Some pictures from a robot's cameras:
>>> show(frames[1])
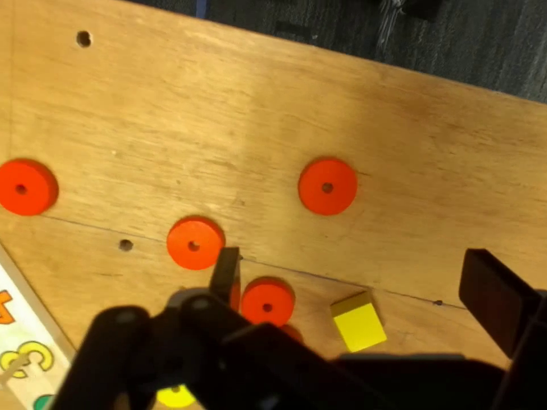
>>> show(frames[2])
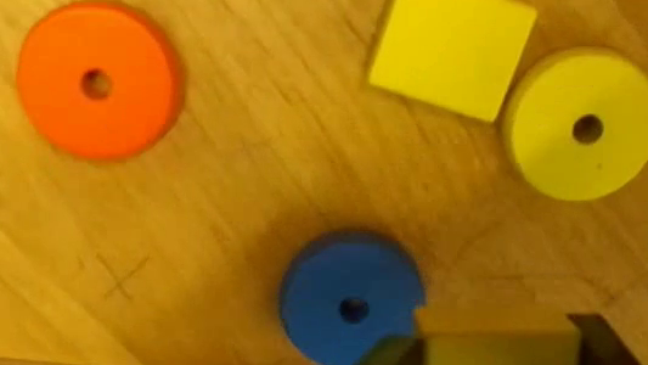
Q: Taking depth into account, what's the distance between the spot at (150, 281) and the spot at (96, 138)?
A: 4.3 centimetres.
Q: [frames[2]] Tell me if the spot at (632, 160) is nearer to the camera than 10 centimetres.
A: No.
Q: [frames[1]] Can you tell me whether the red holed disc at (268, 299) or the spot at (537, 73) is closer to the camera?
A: The red holed disc at (268, 299).
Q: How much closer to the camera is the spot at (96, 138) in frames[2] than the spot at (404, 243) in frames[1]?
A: 6.8 centimetres.
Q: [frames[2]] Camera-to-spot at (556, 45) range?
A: 21.8 centimetres.
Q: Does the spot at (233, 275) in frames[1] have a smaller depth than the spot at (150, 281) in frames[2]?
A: Yes.
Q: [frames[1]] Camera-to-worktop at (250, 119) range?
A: 25.5 centimetres.
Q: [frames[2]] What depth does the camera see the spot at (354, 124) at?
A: 22.3 centimetres.
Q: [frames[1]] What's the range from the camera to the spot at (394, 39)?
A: 104.5 centimetres.
